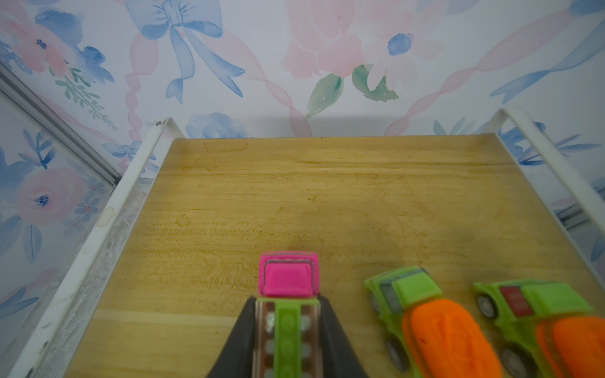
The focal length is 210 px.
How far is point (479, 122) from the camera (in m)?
0.362
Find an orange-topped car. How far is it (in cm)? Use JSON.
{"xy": [438, 344], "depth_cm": 8.0}
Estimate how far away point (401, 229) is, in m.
0.142
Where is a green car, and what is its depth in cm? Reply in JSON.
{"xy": [520, 303], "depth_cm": 9.6}
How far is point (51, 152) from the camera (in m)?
0.516
